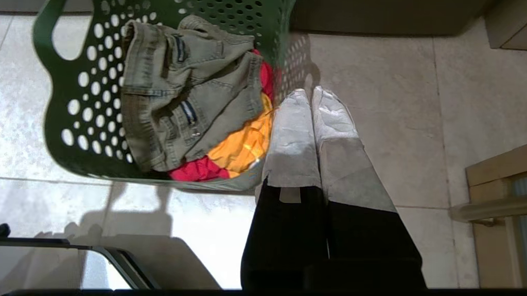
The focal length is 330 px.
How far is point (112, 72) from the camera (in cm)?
51.1
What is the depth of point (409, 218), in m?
0.644
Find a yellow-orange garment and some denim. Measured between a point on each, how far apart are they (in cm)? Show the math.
Yellow-orange garment: at (241, 148), depth ≈ 60.0 cm
Denim: at (191, 88), depth ≈ 59.2 cm
Gap in the image plane ≈ 14.0 cm
Depth gap = 60.0 − 59.2 = 0.8 cm
Straight-line distance = √(gap in the image plane² + depth gap²) = √(14.0² + 0.8²) = 14.0 cm
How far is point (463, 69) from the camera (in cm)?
75.7
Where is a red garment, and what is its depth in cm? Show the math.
Pixel: (200, 170)
Opposite edges: (169, 172), (219, 167)
Apparent size = √((219 − 169)² + (172 − 167)²) = 50 px
True size ≈ 9.1 cm
Depth = focal length × true size ÷ apparent size = 330 × 9.1 ÷ 50 = 60.1 cm
